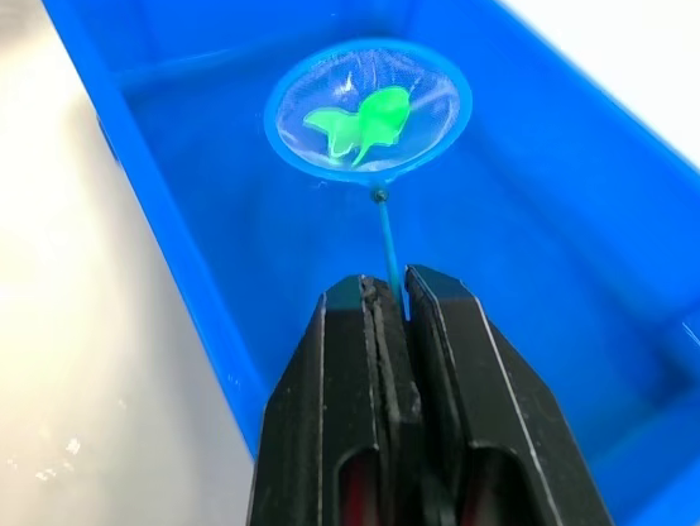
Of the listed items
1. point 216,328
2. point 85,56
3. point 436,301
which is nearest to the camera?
point 436,301

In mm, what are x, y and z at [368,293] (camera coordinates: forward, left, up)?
(80, -3, -5)

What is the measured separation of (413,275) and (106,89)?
0.589 feet

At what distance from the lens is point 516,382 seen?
6.3cm

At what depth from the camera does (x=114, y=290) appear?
227 millimetres

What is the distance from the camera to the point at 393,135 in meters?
0.176

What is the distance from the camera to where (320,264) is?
0.724 ft

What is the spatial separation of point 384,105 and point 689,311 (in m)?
0.151

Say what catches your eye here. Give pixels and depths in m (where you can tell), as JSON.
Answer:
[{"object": "net", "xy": [425, 101]}, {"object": "bright green toy fish", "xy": [362, 124], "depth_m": 0.179}]

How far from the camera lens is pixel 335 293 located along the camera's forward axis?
0.259 ft

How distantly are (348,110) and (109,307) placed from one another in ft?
0.451

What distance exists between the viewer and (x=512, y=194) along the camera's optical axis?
0.249 metres

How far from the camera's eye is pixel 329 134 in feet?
0.582

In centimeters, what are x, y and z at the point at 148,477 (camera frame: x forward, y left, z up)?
(18.8, 7.6, -8.0)

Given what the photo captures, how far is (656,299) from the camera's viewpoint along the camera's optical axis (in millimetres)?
210

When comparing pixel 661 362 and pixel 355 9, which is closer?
pixel 661 362

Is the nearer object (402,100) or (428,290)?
(428,290)
